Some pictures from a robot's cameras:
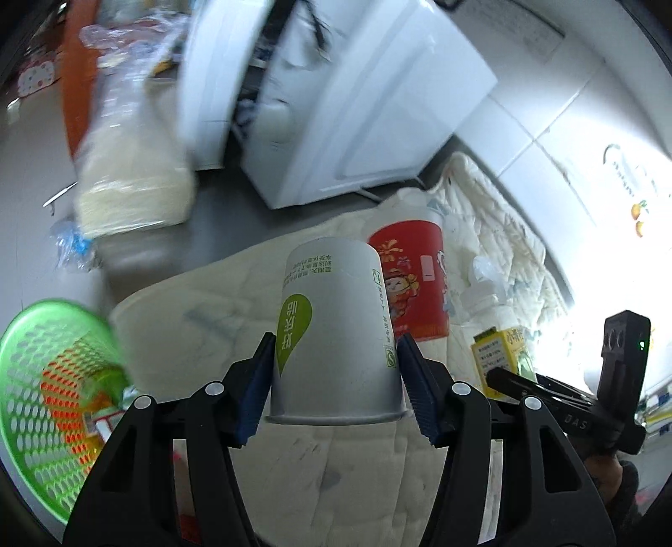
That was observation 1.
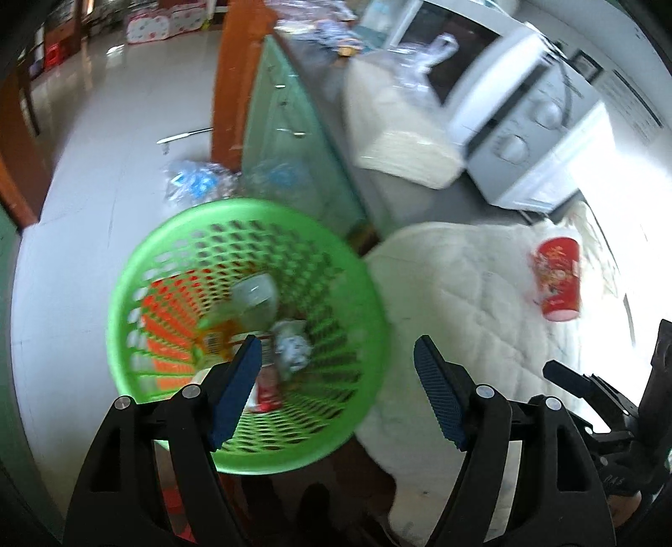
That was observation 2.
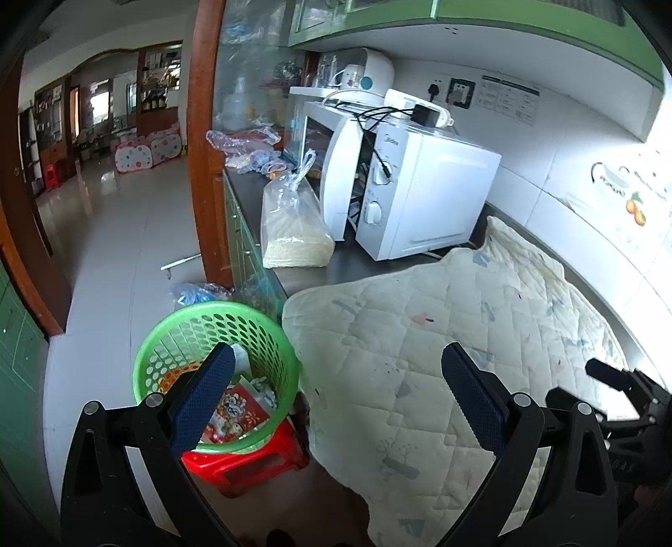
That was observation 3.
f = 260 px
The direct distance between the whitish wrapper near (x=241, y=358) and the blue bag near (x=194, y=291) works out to 32.1 inches.
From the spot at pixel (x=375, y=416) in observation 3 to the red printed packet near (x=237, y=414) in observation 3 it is 8.4 inches.
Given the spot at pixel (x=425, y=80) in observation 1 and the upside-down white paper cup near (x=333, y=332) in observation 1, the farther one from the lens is the spot at pixel (x=425, y=80) in observation 1.
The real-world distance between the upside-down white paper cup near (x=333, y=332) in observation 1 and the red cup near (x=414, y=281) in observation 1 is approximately 5.4 inches.
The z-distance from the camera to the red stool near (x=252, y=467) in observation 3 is 20.5 inches.
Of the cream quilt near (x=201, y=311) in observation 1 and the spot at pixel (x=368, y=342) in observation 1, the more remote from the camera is the cream quilt near (x=201, y=311) in observation 1.
